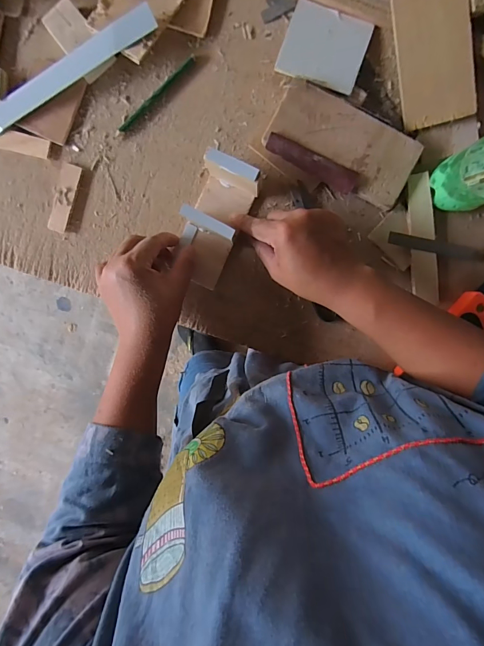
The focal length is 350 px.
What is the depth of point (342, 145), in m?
0.355
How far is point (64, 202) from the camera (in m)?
0.390
